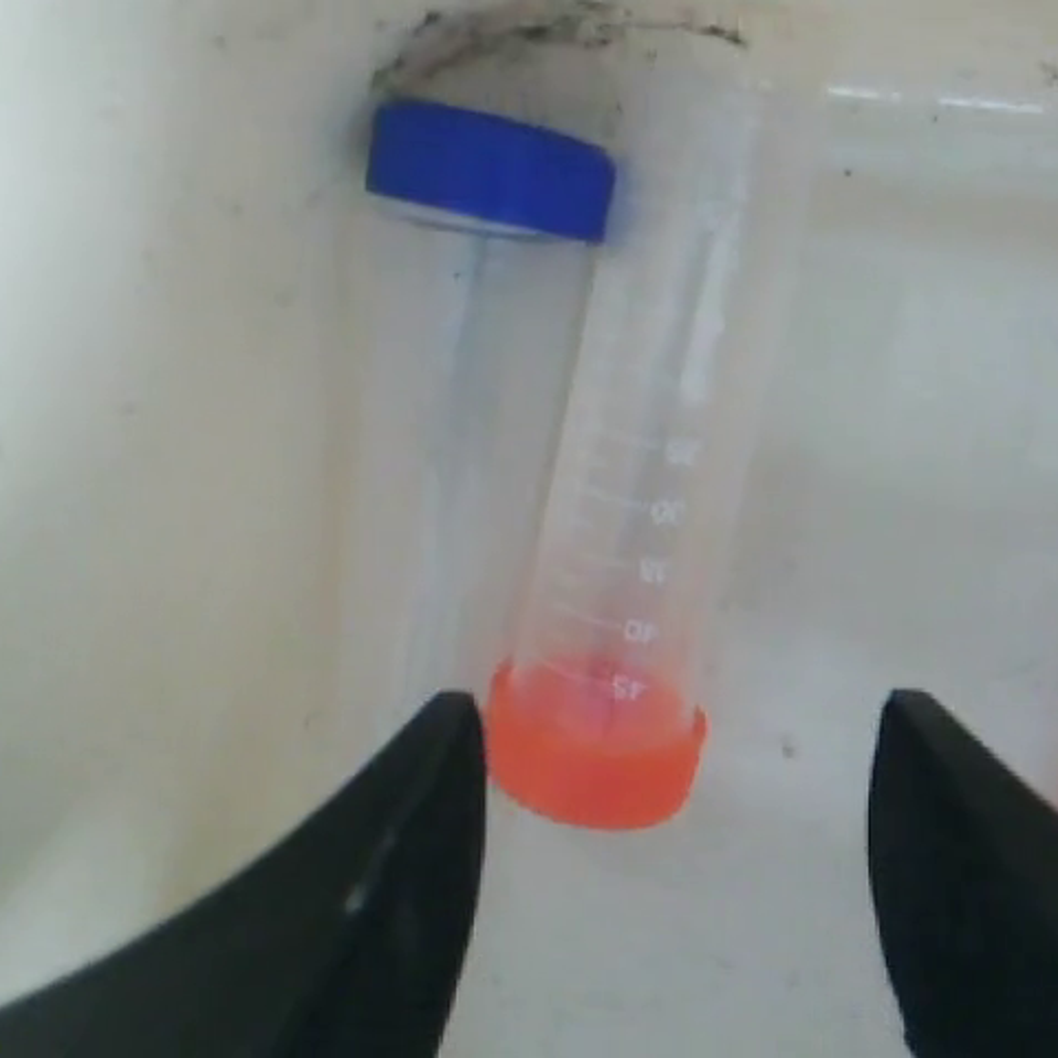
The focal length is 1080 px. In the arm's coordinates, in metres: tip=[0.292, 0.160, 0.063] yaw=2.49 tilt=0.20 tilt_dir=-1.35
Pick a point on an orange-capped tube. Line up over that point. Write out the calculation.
Orange-capped tube: pixel (598, 761)
Spot straight below the gripper: (732, 603)
Error right in the image ≈ -0.016 m
Error up in the image ≈ -0.017 m
Image right, in the arm's axes = (cos(yaw), sin(yaw)) = (cos(2.49), sin(2.49)) = (-0.795, 0.606)
Image up, in the arm's axes = (-sin(yaw), cos(yaw)) = (-0.606, -0.795)
Move = error right × image right + error up × image up = -0.016 × (-0.795, 0.606) + (-0.017) × (-0.606, -0.795) = (0.023, 0.004) m
Target = tip + move = (0.292, 0.160) + (0.023, 0.004) = (0.315, 0.164) m
Distance to move = √(0.023² + 0.004²) = 0.023 m
Lined up before the move (within 0.02 m)? 0.023 ≥ 0.02, so no
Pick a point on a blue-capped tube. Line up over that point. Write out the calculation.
Blue-capped tube: pixel (492, 173)
Spot straight below the gripper: (732, 603)
Error right in the image ≈ -0.031 m
Error up in the image ≈ 0.065 m
Image right, in the arm's axes = (cos(yaw), sin(yaw)) = (cos(2.49), sin(2.49)) = (-0.795, 0.606)
Image up, in the arm's axes = (-sin(yaw), cos(yaw)) = (-0.606, -0.795)
Move = error right × image right + error up × image up = -0.031 × (-0.795, 0.606) + 0.065 × (-0.606, -0.795) = (-0.015, -0.070) m
Target = tip + move = (0.292, 0.160) + (-0.015, -0.070) = (0.277, 0.090) m
Distance to move = √((-0.015)² + (-0.070)²) = 0.072 m
Lined up before the move (within 0.02 m)? 0.072 ≥ 0.02, so no
